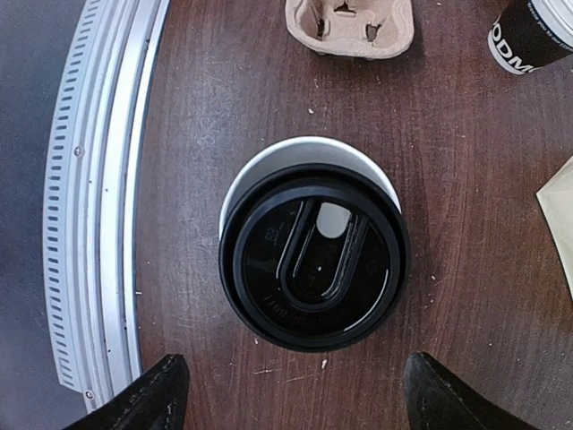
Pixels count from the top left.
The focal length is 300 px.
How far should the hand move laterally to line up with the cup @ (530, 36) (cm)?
20.8 right
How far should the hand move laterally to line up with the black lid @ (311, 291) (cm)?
0.7 right
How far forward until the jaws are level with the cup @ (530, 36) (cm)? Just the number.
16.2
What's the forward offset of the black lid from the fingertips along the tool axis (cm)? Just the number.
3.9
